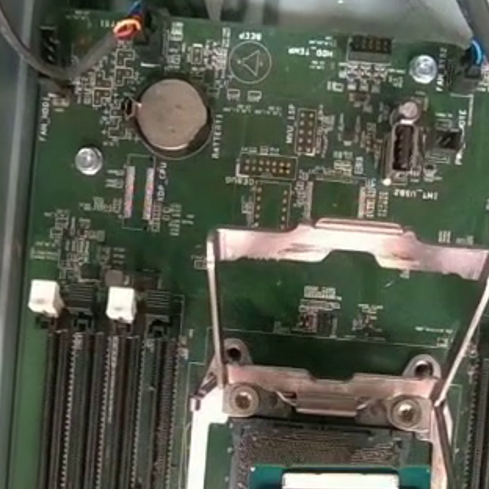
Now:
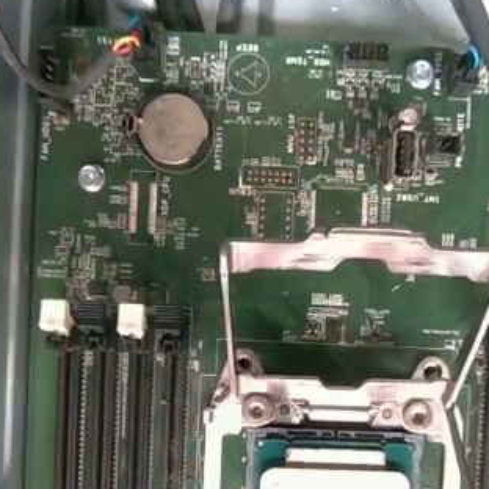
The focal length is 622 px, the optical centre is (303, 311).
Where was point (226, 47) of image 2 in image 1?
[229, 35]
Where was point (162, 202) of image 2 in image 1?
[158, 188]
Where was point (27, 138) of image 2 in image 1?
[25, 118]
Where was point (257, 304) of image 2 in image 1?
[249, 294]
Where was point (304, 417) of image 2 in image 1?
[292, 410]
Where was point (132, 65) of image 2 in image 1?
[133, 49]
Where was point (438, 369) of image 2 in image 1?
[429, 367]
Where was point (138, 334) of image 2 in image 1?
[128, 319]
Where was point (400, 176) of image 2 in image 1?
[398, 170]
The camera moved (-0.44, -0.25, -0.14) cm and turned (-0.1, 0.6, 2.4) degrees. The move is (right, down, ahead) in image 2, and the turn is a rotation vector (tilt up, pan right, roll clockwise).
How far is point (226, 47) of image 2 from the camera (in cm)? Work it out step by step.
In image 1: (229, 35)
Lens distortion: small
With the camera's turn undone = (229, 35) rotated by (0.1, -0.6, -2.4) degrees = (211, 37)
Shift in x = 211 - 226 = -15 px
Pixels from centre = 211 - 303 = -92 px
Depth = (focal length * move right - pixels from centre * move ahead) / shift = (622 * (-0.44) - (-92) * (-0.14)) / (-15) = (-273.68 - 12.88) / (-15) = -286.56 / (-15) = 19.1 cm
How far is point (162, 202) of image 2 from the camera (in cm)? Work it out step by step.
In image 1: (158, 188)
Lens distortion: small
With the camera's turn undone = (158, 188) rotated by (0.1, -0.6, -2.4) degrees = (146, 193)
Shift in x = 146 - 162 = -16 px
Pixels from centre = 146 - 303 = -157 px
Depth = (focal length * move right - pixels from centre * move ahead) / shift = (622 * (-0.44) - (-157) * (-0.14)) / (-16) = (-273.68 - 21.98) / (-16) = -295.66 / (-16) = 18.5 cm
